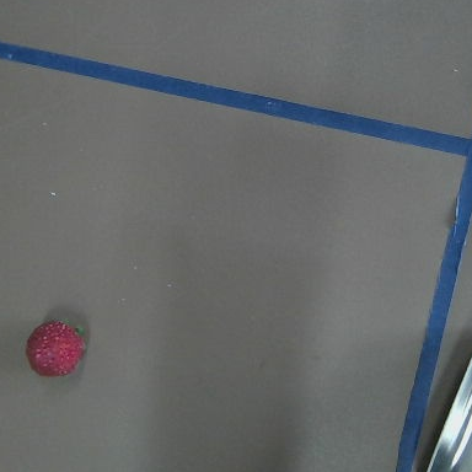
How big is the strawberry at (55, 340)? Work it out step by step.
Actual size ≈ 3.1 cm
Edges: (55, 321), (55, 375)
Size in pixels = 375 − 321 = 54 px
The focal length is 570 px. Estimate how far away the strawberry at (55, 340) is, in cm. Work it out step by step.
Depth = focal length × actual size ÷ size in pixels = 570 × 3.1 ÷ 54 = 32.7 cm
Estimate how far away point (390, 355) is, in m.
0.329
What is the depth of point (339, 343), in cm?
33.2
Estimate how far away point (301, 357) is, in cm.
33.4
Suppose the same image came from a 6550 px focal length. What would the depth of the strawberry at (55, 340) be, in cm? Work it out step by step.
Depth = focal length × actual size ÷ size in pixels = 6550 × 3.1 ÷ 54 = 376.0 cm
